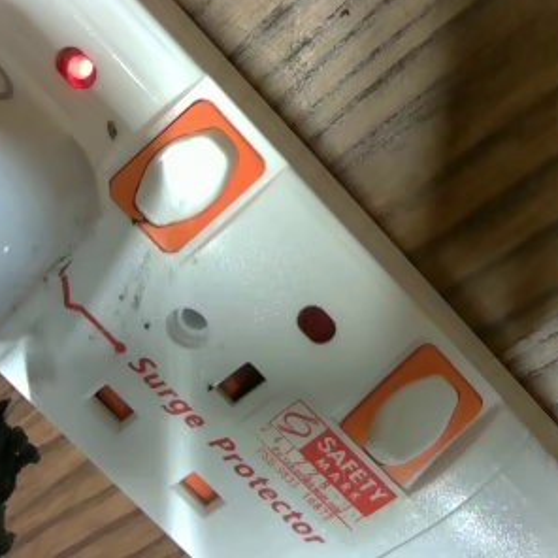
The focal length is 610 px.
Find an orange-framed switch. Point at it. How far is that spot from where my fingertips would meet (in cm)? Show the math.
Where the fingertips would meet: at (308, 441), depth ≈ 9.5 cm
Orange-framed switch: at (204, 123), depth ≈ 9.7 cm
Ahead = object depth − fingertip depth = 9.7 − 9.5 = 0.2 cm
Right of the fingertips ≈ -1.6 cm
Down from the fingertips ≈ -5.0 cm
Distance = √(ahead² + right² + down²) = √(0.2² + (-1.6)² + (-5.0)²) = 5.3 cm
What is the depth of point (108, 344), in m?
0.11
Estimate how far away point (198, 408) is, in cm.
10.7
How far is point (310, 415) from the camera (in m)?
0.10
